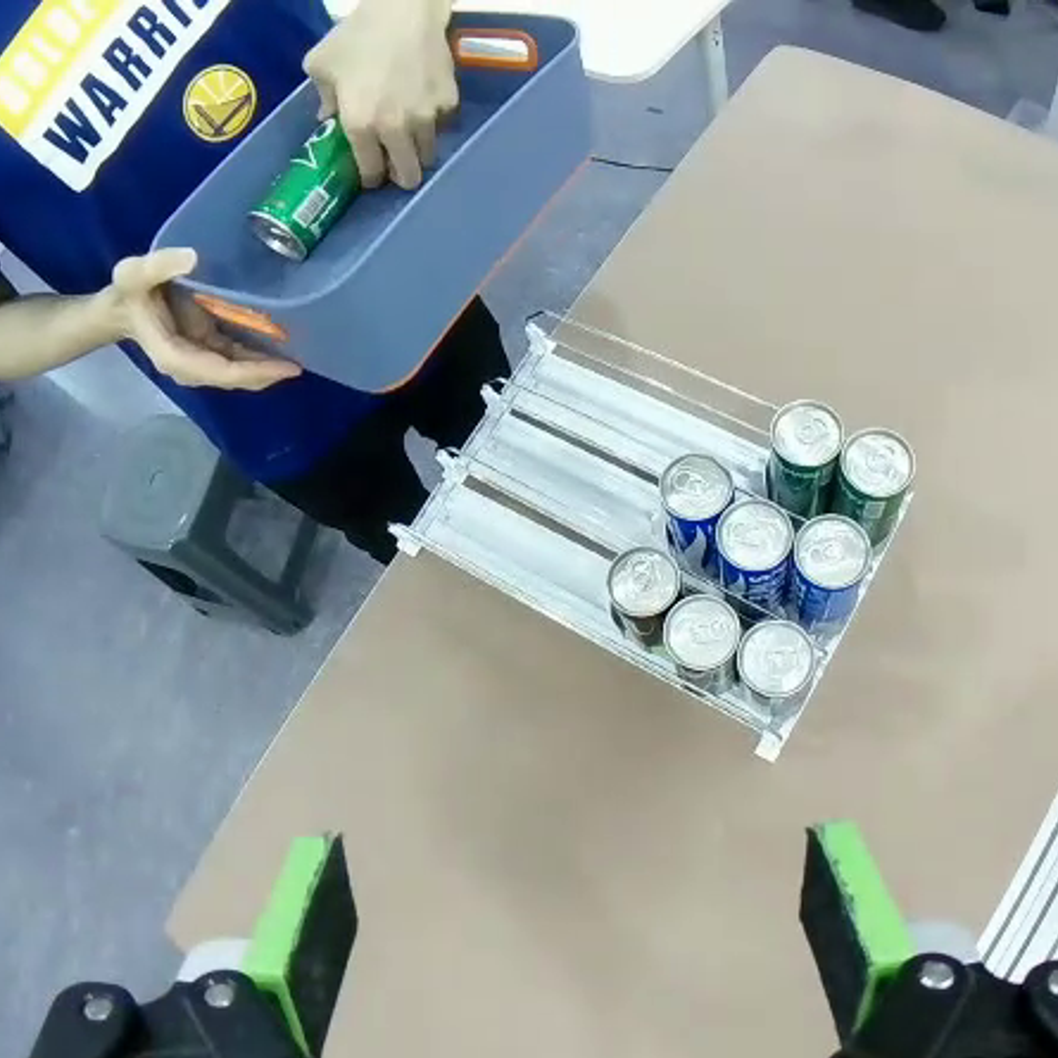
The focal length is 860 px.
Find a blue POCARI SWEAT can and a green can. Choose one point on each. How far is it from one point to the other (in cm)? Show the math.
Blue POCARI SWEAT can: pixel (830, 552), depth ≈ 54.6 cm
Green can: pixel (315, 189), depth ≈ 49.8 cm
Difference in the image plane ≈ 41.1 cm
Depth difference = 54.6 - 49.8 = 4.8 cm
Distance = sqrt(difference in the image plane^2 + depth difference^2) = sqrt(41.1^2 + 4.8^2) = 41.4 cm
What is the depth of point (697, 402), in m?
0.75
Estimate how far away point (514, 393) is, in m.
0.79
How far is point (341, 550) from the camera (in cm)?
178.2
